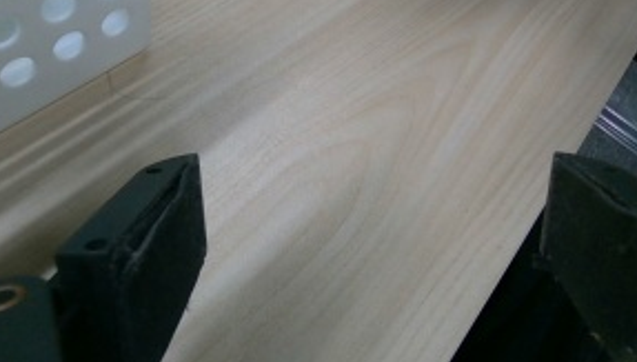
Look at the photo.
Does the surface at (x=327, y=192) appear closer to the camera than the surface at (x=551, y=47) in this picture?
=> Yes
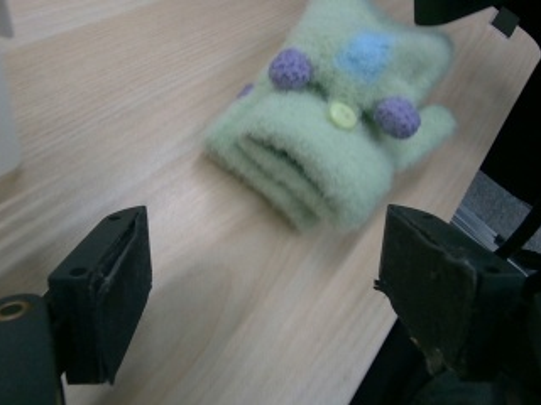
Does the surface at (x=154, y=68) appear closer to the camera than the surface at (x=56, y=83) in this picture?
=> No
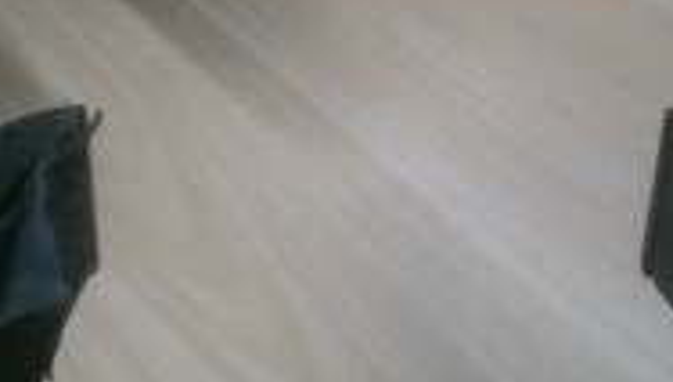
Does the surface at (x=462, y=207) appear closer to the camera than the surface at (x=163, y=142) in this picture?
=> Yes
